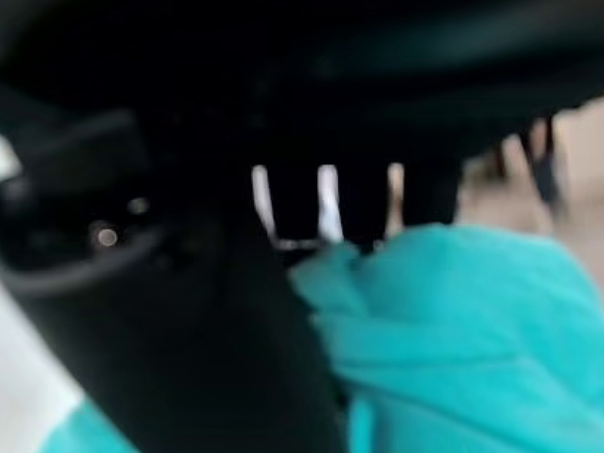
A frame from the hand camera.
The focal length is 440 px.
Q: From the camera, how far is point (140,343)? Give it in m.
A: 0.064m
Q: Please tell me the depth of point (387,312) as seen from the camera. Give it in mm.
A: 92mm
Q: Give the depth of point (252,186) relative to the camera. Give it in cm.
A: 7.2cm
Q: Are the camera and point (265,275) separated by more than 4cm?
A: yep
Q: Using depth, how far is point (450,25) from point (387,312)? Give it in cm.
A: 5.8cm
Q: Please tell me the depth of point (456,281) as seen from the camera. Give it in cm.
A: 9.6cm
